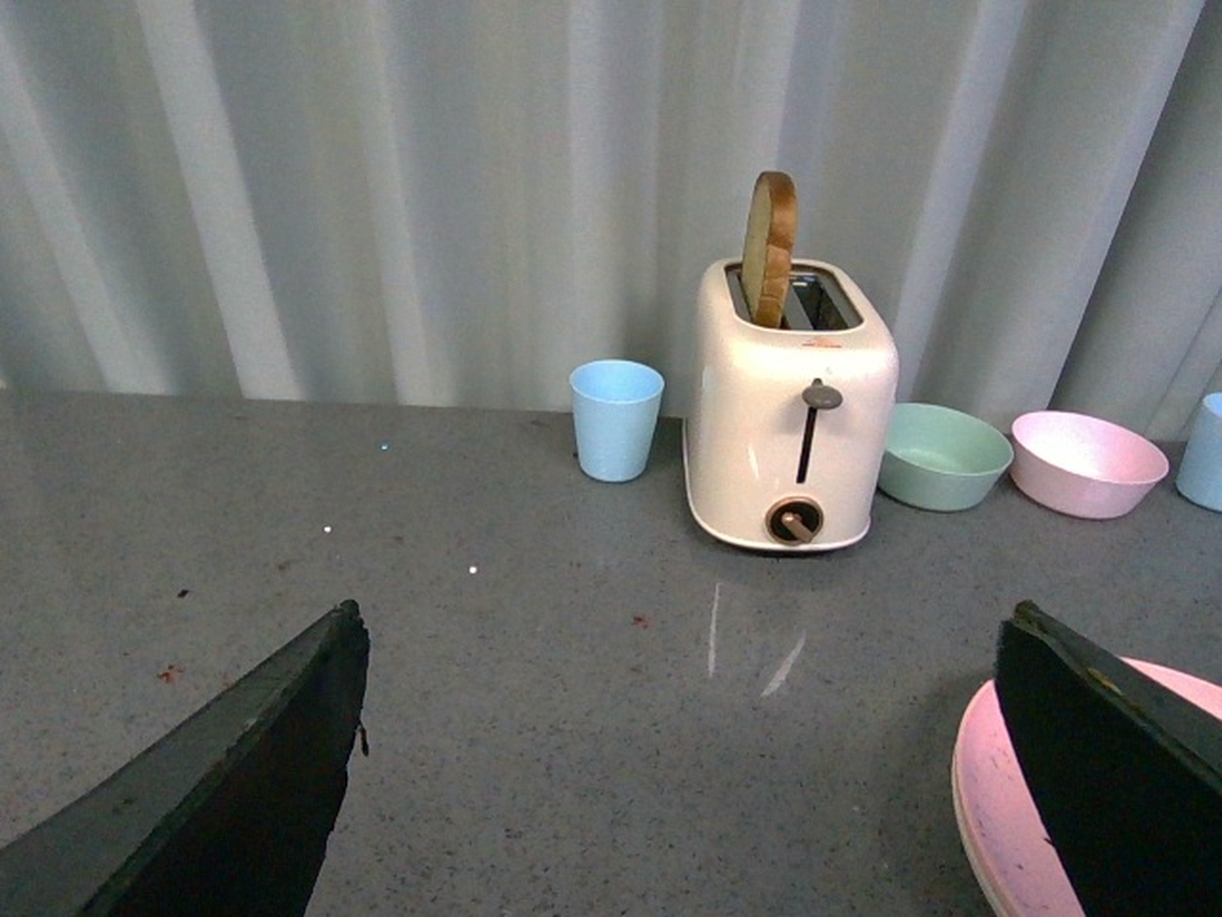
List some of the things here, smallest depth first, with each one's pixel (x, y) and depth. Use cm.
- cream toaster: [785, 426]; 49.3 cm
- brown bread slice: [772, 224]; 51.3 cm
- blue cup: [615, 404]; 58.9 cm
- blue cup: [1200, 474]; 62.8 cm
- pink bowl: [1075, 465]; 66.4 cm
- green bowl: [936, 457]; 68.0 cm

